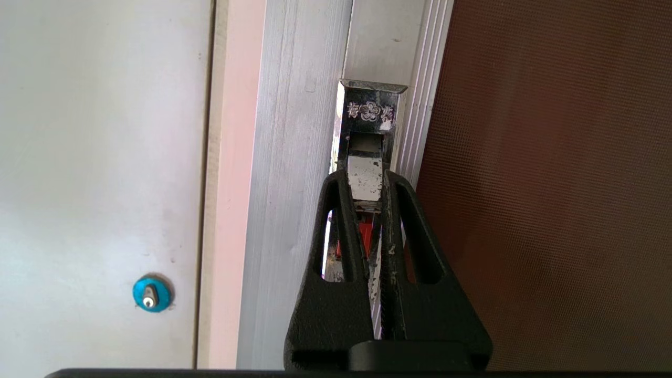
Question: Estimate depth: the spot at pixel [49, 138].
Answer: 42.1 cm

Question: What is the distance between the camera and the spot at pixel [148, 168]?
Answer: 41.8 cm

Question: Does the camera see the spot at pixel [127, 141] from a shorter distance than the spot at pixel [72, 354]?
Answer: Yep

Question: How far from the camera would you say the spot at pixel [120, 37] is?
Answer: 38.4 cm

Question: Quick check: how far is the spot at pixel [72, 354] from the spot at pixel [49, 138]?
Answer: 30.6 cm

Question: how far away is the spot at pixel [155, 190] from the camera in this shot
Answer: 42.3 cm

Question: What's the distance between the spot at pixel [148, 168] and the spot at pixel [120, 37]?
Answer: 15.3 cm

Question: Say whether the spot at pixel [169, 181] is located less than 100 cm from the camera that shot this.
Answer: Yep

